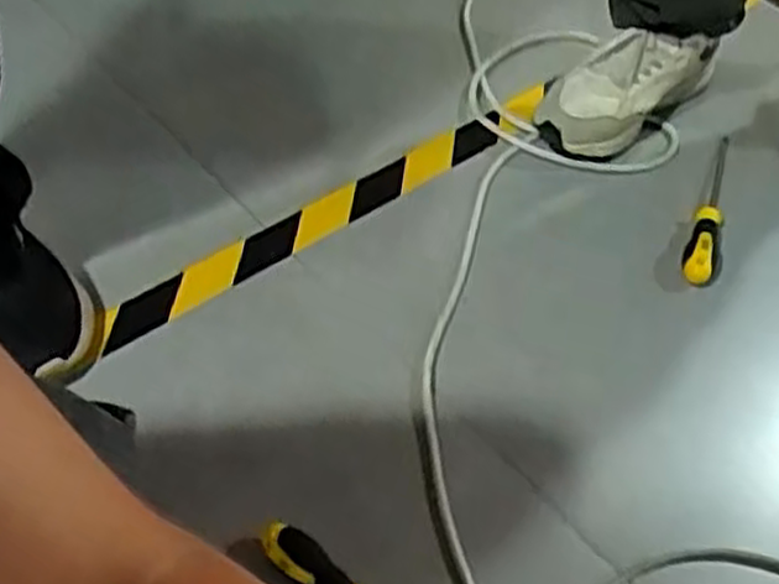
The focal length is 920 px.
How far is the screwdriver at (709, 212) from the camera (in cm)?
101.3
